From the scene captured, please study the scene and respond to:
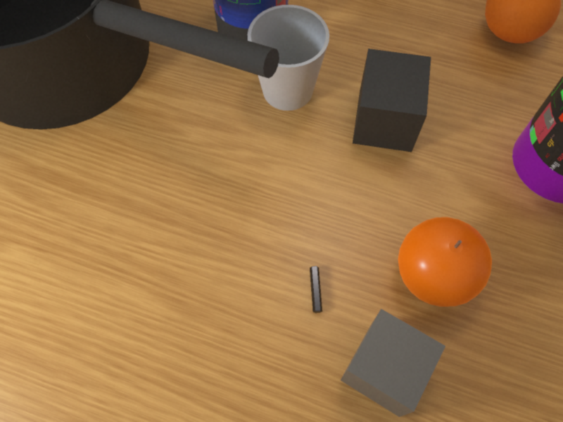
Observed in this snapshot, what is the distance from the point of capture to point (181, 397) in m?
0.418

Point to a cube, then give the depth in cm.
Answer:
[393, 363], 37.7 cm

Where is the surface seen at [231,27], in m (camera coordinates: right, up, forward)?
(-0.049, 0.183, 0.531)

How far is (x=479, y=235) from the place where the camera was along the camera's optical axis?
414mm

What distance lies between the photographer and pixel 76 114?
515 millimetres

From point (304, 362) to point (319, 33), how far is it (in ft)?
0.955

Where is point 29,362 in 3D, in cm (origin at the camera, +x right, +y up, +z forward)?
(-20.3, -12.2, 43.0)

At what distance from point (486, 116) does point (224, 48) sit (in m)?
0.283

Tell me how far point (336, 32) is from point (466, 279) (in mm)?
312

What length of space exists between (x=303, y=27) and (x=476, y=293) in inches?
11.18

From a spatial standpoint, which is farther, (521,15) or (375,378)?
(521,15)

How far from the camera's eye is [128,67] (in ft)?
1.715

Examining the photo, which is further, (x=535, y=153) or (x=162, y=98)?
(x=162, y=98)

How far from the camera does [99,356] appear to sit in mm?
432

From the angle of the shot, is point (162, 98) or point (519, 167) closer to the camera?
point (519, 167)

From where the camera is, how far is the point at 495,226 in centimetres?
47.8

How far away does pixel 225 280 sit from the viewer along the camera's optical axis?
458 mm

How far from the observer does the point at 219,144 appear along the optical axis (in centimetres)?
51.6
